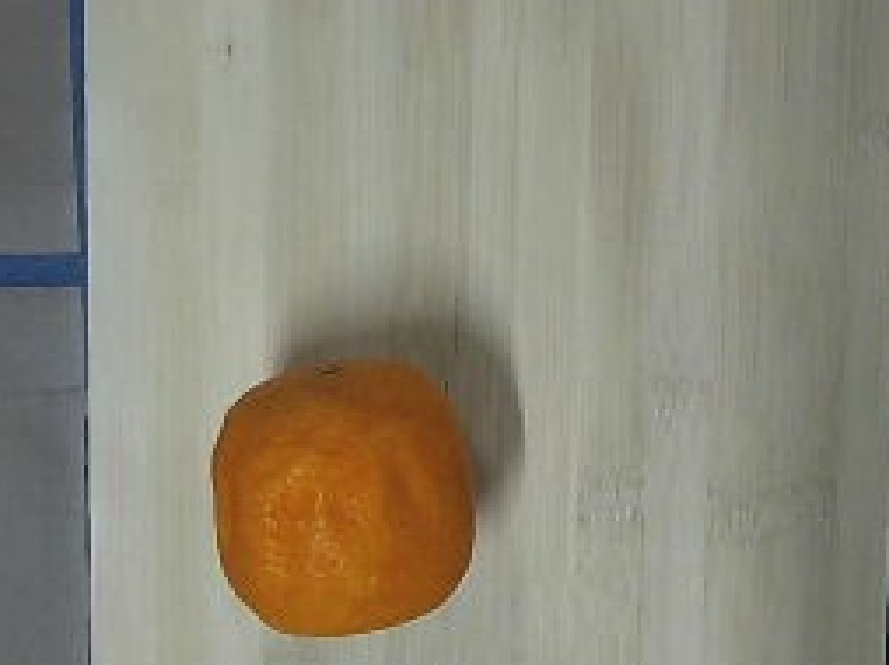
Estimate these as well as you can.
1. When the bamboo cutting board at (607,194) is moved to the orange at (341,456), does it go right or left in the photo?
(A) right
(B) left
(B)
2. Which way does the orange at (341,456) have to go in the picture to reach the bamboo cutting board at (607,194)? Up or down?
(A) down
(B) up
(B)
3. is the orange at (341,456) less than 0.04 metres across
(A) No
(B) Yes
(A)
